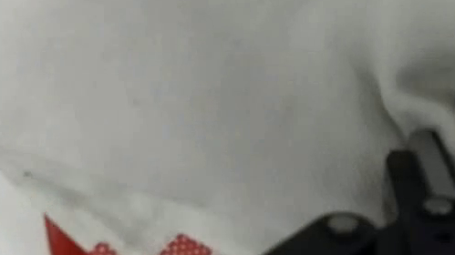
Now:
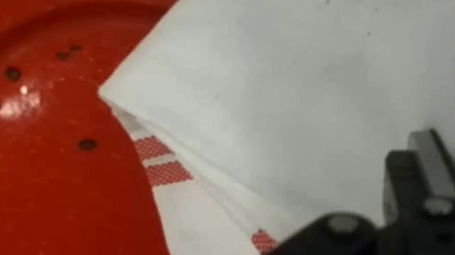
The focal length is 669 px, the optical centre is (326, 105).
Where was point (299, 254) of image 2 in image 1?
on the gripper
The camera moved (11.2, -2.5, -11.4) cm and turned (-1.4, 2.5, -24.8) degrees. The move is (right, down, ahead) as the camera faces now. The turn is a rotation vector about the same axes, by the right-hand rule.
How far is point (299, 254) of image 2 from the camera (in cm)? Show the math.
In image 1: it moves with the camera, so can't triangulate
Estimated depth ≈ 11.2 cm
